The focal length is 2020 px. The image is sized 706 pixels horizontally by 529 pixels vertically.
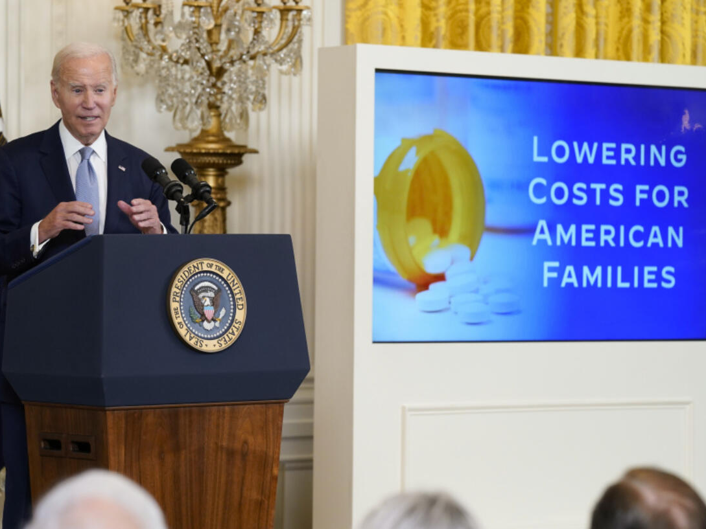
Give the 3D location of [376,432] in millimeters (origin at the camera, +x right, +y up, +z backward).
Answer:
(80, -565, -6758)

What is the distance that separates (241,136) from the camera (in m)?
8.03

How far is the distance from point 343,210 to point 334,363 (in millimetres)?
537

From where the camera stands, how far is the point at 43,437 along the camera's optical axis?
4.00 meters

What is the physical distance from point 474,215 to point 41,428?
3.25 meters

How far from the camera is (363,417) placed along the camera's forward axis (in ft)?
22.1

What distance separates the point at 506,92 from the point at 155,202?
249 cm

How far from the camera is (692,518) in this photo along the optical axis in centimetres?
203

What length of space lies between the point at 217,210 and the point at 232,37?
83 centimetres

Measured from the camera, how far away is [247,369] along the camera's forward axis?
3934mm

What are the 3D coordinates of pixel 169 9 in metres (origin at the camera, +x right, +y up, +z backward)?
(-0.64, 0.89, -7.00)

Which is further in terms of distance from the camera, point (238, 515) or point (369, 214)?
point (369, 214)

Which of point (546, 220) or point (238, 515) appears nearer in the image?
point (238, 515)

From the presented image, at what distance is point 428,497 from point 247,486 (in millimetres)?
2042

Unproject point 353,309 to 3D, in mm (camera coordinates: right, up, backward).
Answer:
(2, -151, -6711)

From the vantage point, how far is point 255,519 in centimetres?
399

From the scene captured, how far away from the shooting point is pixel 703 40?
8909 mm

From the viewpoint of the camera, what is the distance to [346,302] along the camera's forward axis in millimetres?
6805

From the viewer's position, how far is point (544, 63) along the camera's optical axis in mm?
7174

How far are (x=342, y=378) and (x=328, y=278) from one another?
1.24ft

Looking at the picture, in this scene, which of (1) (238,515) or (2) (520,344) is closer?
(1) (238,515)
